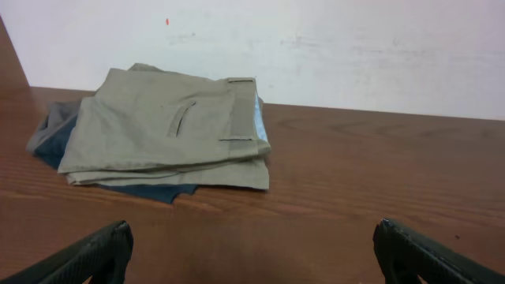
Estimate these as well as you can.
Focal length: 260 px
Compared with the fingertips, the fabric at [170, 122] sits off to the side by 11.6 centimeters left.
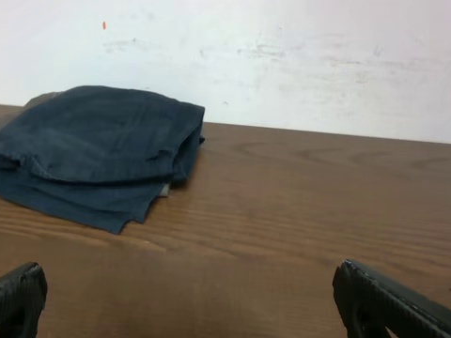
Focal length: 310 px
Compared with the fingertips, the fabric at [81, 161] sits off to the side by 13.7 centimeters left.
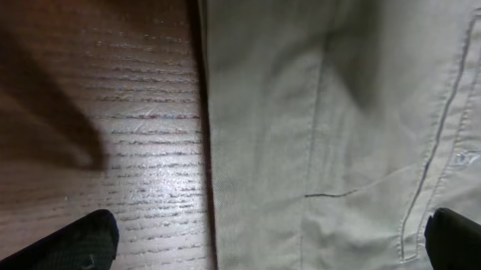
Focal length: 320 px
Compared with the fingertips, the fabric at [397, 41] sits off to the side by 4.9 centimeters right.
